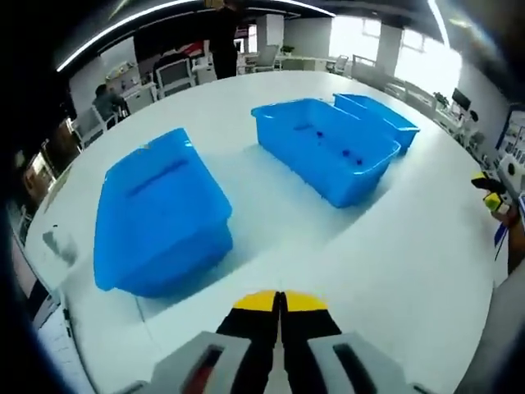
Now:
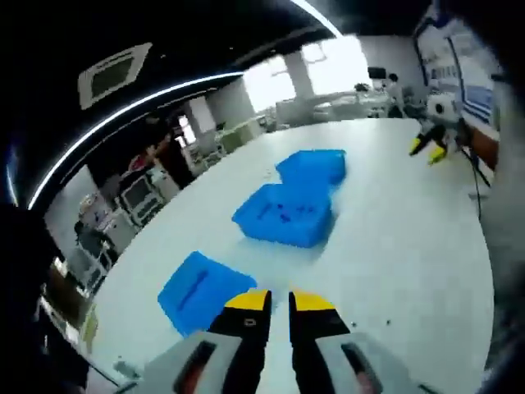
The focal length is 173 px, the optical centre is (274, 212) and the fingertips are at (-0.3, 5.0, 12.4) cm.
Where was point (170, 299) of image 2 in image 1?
[118, 180]
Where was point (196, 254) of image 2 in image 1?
[179, 133]
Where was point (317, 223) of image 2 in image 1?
[359, 182]
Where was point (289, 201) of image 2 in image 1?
[335, 136]
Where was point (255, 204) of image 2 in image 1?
[289, 112]
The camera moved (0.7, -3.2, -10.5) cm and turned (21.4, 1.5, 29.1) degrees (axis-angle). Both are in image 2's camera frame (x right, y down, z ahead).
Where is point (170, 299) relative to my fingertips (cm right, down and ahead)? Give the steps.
Same point in image 1: (118, 180)
Lens distortion: too large to triangulate
Depth ≈ 24.2 cm
Right of the camera ≈ -18.9 cm
Down from the camera ≈ 15.6 cm
Offset = (right, down, depth) - fingertips = (-18.9, 15.6, 24.2) - (-0.3, 5.0, 12.4) = (-18.6, 10.6, 11.8) cm
Would the fingertips close on that exact spot? no
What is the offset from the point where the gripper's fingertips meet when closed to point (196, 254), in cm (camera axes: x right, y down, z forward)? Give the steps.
Same point in image 1: (179, 133)
Lens distortion: too large to triangulate
Depth ≈ 29.1 cm
Right of the camera ≈ -14.6 cm
Down from the camera ≈ 7.8 cm
Offset = (right, down, depth) - fingertips = (-14.6, 7.8, 29.1) - (-0.3, 5.0, 12.4) = (-14.3, 2.8, 16.7) cm
Would the fingertips close on that exact spot? no
